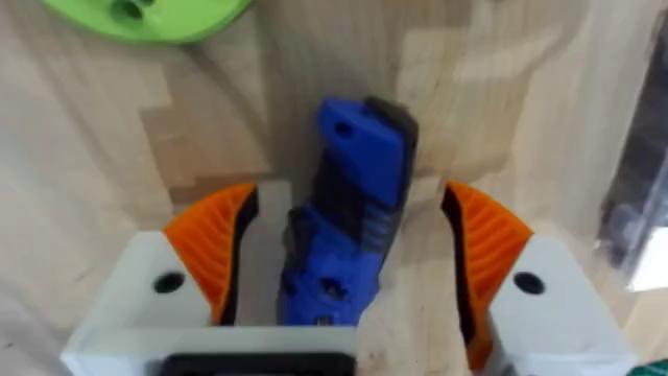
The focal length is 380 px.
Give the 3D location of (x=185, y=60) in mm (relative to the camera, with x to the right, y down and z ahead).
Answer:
(-62, -49, 154)

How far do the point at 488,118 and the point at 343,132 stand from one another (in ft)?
0.261

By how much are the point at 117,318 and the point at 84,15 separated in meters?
0.097

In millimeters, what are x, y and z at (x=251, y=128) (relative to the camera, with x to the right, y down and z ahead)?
(-40, -25, 175)

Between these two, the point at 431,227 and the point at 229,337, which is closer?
the point at 229,337

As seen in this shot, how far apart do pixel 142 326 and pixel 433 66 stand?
0.149m

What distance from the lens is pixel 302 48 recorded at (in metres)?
0.157

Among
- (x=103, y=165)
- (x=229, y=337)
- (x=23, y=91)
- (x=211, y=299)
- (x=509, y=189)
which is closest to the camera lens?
(x=229, y=337)

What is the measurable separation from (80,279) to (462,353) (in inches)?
10.90

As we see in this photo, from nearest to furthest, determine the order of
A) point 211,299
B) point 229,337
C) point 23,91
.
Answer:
point 229,337
point 211,299
point 23,91

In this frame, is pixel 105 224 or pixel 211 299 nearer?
pixel 211 299

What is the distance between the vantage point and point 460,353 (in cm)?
30.9

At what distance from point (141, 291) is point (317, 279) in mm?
88

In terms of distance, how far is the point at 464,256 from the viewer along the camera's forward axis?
15.3 centimetres

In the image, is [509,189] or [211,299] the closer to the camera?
[211,299]

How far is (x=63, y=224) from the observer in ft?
0.631

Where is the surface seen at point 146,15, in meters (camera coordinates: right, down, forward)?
(-0.062, -0.054, 0.124)

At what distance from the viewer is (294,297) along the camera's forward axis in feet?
0.654

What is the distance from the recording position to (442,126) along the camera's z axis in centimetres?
18.6

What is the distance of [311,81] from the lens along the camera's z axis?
16.5 cm

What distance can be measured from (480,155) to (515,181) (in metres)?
0.030

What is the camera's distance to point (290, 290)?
0.656 ft

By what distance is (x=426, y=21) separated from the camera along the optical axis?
0.156m
